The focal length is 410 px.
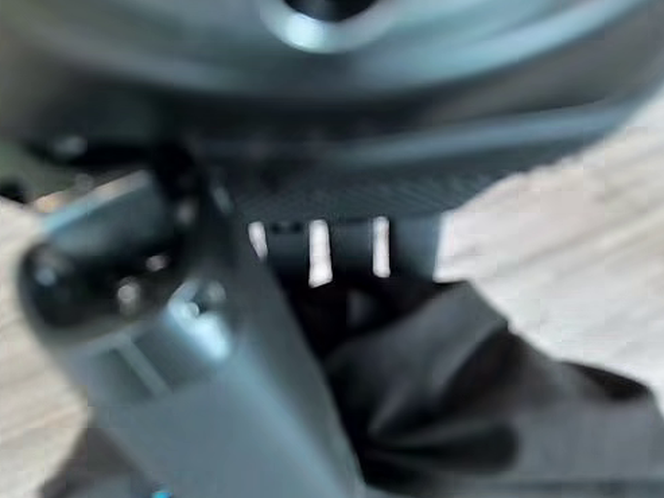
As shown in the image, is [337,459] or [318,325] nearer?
[337,459]

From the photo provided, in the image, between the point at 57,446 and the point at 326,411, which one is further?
the point at 57,446

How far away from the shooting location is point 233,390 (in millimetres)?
57

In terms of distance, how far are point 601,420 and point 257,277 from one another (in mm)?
119

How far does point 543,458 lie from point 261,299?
10.0cm

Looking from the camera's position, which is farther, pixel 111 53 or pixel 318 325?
pixel 318 325

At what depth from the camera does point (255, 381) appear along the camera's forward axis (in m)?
0.059

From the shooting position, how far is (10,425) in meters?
0.660

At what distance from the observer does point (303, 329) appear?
130 millimetres

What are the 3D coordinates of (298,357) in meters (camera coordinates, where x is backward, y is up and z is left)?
(-0.071, -0.019, 0.006)

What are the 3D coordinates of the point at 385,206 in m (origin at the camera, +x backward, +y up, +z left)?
(-0.083, 0.008, -0.011)

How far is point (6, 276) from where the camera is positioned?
84.5 centimetres

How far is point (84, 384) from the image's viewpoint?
5.2cm

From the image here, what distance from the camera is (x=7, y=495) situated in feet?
1.955

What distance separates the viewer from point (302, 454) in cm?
7.0

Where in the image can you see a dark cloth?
(496, 425)

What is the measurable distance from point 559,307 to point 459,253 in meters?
0.219

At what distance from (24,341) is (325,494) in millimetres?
885
